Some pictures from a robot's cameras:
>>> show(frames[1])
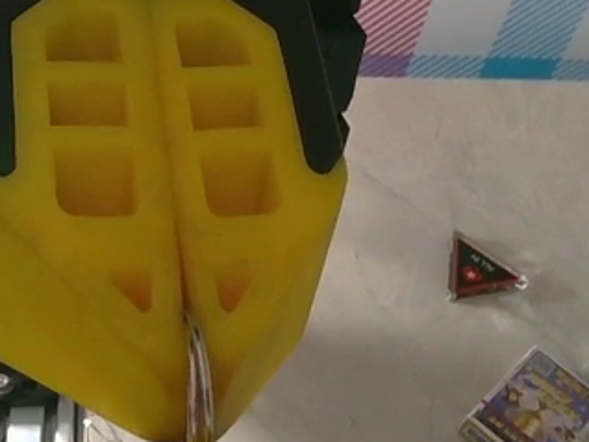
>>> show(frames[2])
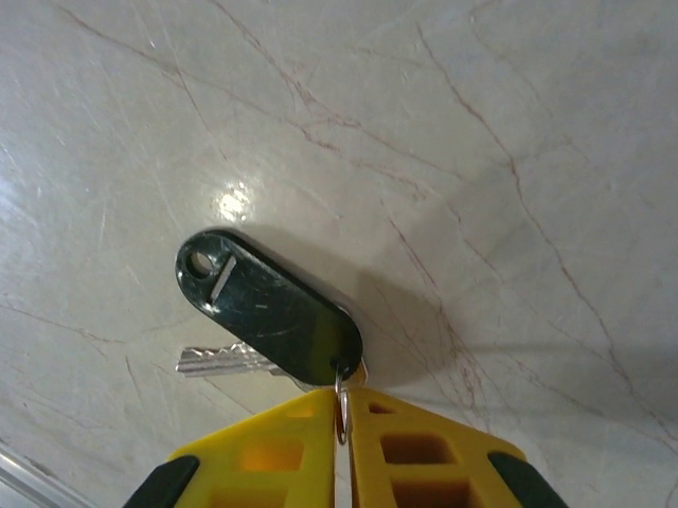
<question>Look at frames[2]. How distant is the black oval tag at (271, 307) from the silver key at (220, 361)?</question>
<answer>~28 millimetres.</answer>
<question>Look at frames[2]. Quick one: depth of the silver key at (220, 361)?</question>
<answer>~110 millimetres.</answer>
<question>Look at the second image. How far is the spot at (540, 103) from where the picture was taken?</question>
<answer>~68 millimetres.</answer>
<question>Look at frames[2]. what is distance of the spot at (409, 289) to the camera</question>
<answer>~88 millimetres.</answer>
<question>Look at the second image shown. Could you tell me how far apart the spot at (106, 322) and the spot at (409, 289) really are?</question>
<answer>~84 millimetres.</answer>
